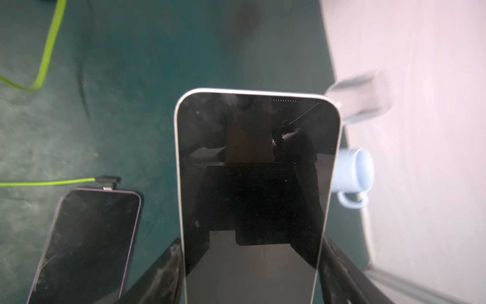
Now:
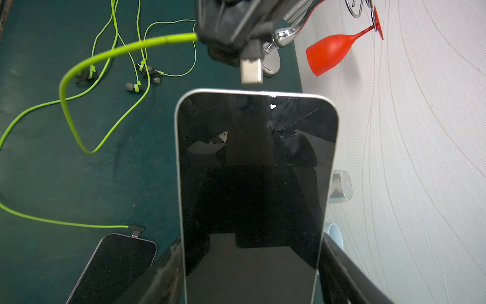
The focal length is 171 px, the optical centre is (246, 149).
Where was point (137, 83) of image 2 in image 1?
out of view
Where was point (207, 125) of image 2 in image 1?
moved
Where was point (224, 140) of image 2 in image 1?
moved
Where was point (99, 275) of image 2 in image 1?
[71, 233]
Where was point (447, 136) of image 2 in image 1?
out of view
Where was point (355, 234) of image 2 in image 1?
[385, 161]
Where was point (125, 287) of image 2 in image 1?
[110, 241]
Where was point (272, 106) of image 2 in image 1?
moved
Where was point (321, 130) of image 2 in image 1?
moved
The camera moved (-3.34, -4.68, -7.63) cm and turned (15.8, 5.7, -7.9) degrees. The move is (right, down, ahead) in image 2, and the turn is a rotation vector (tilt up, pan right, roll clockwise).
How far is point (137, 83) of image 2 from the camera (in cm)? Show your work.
Same point in image 1: out of view, so can't triangulate
Depth: about 30.2 cm
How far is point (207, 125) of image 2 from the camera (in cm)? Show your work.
Same point in image 1: it moved, so can't triangulate
Depth: about 7.6 cm
